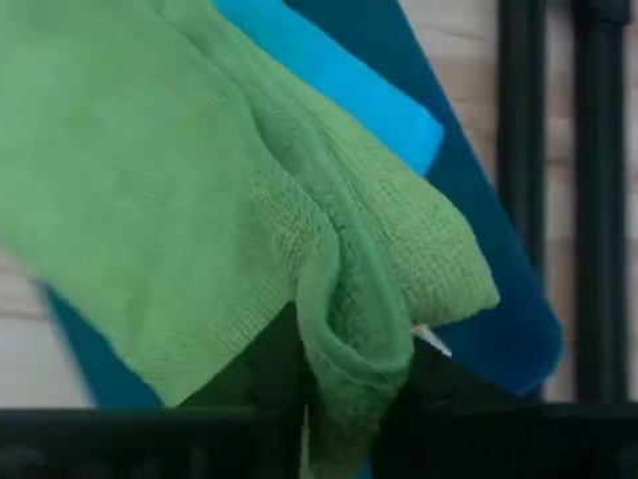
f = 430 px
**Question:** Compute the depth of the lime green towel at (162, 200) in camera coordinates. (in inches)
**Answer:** Roughly 6.4 inches from the viewpoint.

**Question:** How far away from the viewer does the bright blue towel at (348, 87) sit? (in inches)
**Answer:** That's 7.6 inches.

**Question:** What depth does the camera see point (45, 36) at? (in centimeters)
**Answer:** Roughly 19.8 centimeters from the viewpoint.

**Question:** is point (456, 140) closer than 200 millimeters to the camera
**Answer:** nope

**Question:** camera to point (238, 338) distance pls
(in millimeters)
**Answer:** Approximately 132 millimeters.

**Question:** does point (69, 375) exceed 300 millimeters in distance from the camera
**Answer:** nope

